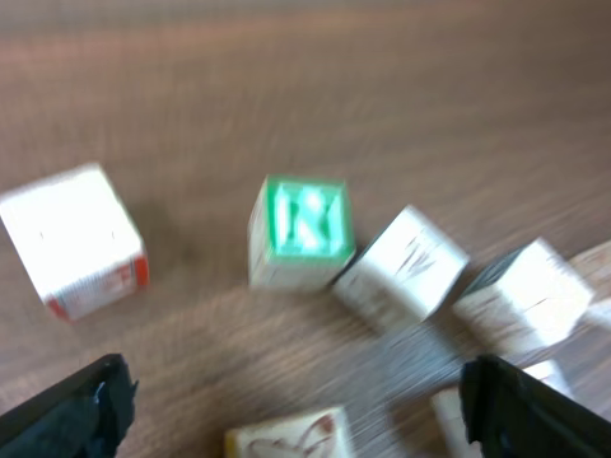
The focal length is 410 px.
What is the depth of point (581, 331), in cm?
19.3
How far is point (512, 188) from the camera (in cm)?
22.3
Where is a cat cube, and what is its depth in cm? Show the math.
Position in the image: (64, 215)
Edge pixels: (46, 178), (107, 303)
Size in the image = sqrt((107 - 46)^2 + (303 - 178)^2) = 139 px
Actual size ≈ 4.4 cm
Distance = focal length * actual size / size in the image = 410 * 4.4 / 139 = 13.0 cm
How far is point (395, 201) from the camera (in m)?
0.196
